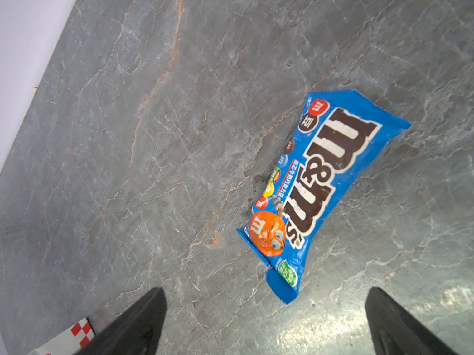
How much approach distance remains between the fingertips and the blue packet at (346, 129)?
(A) 9 millimeters
(B) 54 millimeters
(C) 16 millimeters
(D) 30 millimeters
=> B
Test item: indicate whether the blue packet is located left or right of the gripper.
(A) left
(B) right
=> B
